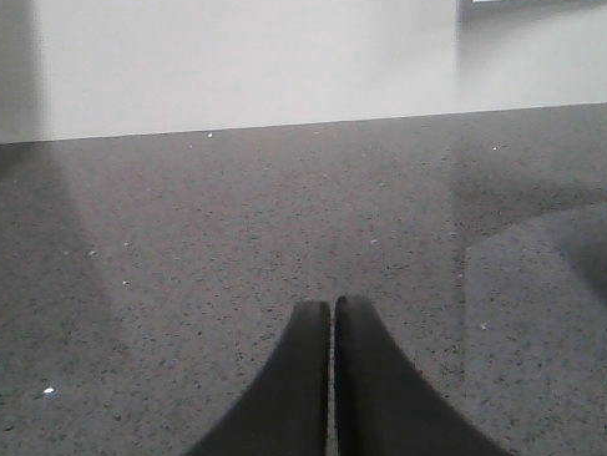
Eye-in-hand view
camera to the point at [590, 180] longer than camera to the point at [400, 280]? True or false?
true

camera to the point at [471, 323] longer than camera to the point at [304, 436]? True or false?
true

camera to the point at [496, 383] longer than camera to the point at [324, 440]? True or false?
true

